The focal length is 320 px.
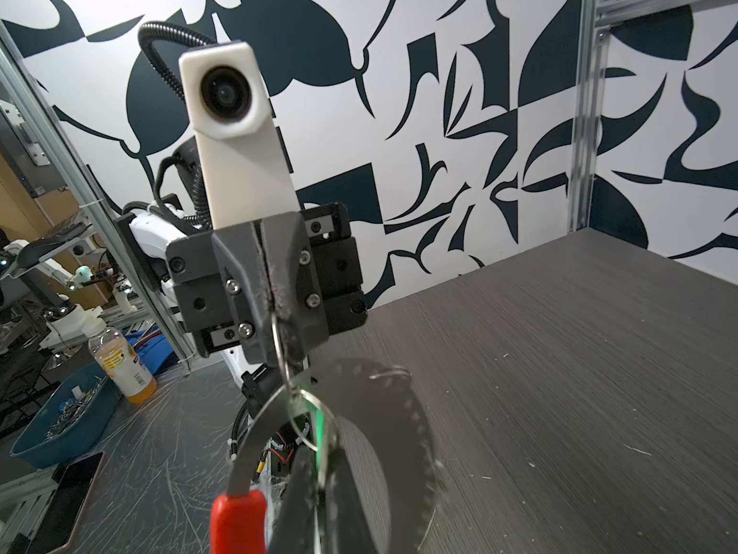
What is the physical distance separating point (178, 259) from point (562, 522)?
461 millimetres

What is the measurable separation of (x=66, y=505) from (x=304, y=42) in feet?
2.85

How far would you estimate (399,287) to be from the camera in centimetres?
85.9

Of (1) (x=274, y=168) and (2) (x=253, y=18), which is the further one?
(2) (x=253, y=18)

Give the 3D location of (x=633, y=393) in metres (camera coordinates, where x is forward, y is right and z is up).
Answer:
(0.494, 0.350, -0.147)

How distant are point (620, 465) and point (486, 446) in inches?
5.46

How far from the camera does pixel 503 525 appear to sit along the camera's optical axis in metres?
0.39

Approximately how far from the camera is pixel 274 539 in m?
0.06

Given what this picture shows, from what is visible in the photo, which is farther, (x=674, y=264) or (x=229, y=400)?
(x=674, y=264)

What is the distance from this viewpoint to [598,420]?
470 millimetres

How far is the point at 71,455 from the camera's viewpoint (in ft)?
1.77

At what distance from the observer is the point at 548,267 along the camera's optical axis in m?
0.76

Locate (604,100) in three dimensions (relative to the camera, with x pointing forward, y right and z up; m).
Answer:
(0.753, 0.477, 0.342)

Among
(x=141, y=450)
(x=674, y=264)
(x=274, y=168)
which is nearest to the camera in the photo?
(x=274, y=168)

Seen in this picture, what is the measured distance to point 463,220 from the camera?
0.83 metres

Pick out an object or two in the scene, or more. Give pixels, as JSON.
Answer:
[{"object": "keyring", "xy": [335, 427]}]

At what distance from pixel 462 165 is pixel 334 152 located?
0.29 metres

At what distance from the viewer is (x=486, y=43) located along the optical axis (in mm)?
670
